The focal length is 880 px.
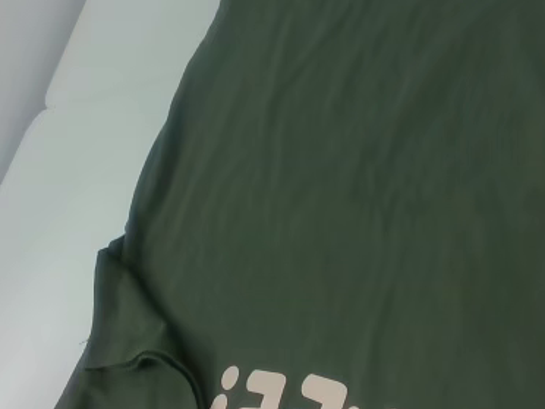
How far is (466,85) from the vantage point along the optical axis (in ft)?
1.47

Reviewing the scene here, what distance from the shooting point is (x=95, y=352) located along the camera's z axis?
55.0cm

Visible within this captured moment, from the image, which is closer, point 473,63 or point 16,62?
point 473,63

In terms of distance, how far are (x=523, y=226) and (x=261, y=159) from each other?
0.20m

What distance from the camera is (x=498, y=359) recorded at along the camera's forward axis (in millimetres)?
360

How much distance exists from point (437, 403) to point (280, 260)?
14.5 centimetres

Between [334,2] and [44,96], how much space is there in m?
0.43

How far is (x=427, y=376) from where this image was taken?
38.2 cm

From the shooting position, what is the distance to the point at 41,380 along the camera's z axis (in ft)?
2.06

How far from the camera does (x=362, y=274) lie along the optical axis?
438 millimetres

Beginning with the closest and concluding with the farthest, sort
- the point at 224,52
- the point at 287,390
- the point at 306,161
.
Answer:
the point at 287,390 → the point at 306,161 → the point at 224,52

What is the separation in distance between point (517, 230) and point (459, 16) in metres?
0.15

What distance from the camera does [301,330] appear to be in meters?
0.45

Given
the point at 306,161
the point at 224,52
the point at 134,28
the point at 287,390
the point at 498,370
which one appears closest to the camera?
the point at 498,370

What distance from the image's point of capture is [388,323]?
411 millimetres

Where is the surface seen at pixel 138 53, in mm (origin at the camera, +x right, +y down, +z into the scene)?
(-116, -130, 766)

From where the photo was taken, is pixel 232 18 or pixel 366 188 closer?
pixel 366 188

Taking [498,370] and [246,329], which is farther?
[246,329]

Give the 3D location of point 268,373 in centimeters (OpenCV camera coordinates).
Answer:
(-0.2, 8.7, 45.5)

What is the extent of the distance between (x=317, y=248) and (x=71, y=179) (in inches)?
13.42

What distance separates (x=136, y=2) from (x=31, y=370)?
35.6cm

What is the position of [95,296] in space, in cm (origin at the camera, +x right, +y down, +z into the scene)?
(-11.7, 6.1, 58.6)

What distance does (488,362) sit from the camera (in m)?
0.36
